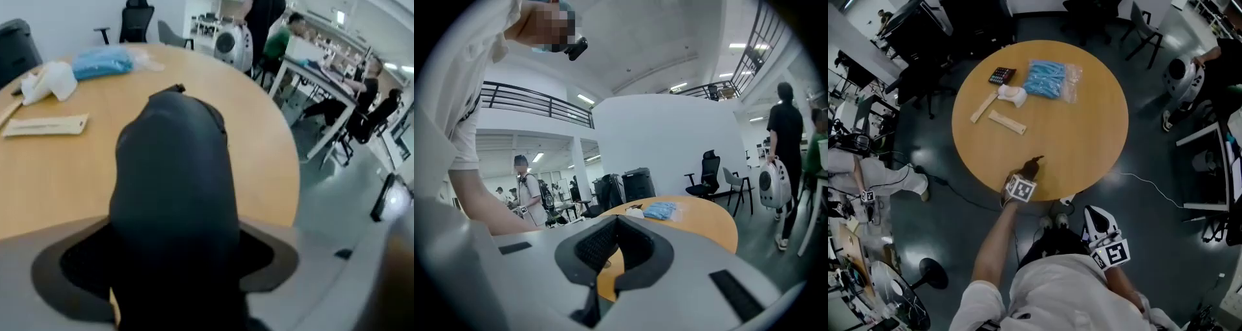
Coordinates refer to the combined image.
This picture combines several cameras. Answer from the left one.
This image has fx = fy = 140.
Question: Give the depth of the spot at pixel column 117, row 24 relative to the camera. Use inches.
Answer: Looks like 44.4 in.

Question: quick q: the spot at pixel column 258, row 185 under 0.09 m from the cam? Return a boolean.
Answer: False

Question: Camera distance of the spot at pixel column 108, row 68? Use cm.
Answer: Its depth is about 28.6 cm.

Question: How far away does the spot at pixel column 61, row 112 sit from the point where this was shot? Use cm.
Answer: 19.2 cm from the camera.

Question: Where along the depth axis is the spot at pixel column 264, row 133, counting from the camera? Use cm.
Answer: 30.4 cm, roughly.

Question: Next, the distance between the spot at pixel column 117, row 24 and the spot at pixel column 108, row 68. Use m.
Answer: Around 1.976 m, point to point.

